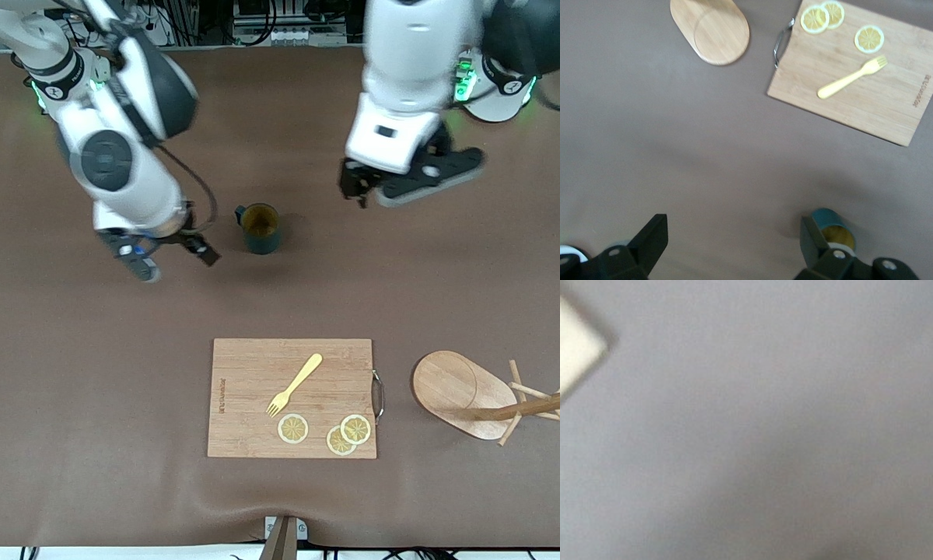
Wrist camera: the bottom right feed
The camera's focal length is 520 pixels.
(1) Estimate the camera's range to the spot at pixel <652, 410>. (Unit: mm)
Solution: 361 mm
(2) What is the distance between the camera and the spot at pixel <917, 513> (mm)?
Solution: 369 mm
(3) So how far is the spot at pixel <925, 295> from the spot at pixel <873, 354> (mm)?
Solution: 51 mm
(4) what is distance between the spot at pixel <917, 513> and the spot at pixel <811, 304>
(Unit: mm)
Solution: 168 mm
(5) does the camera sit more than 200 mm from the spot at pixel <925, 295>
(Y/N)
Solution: Y
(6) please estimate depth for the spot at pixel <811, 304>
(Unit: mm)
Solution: 339 mm
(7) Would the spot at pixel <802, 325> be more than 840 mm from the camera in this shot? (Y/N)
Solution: N
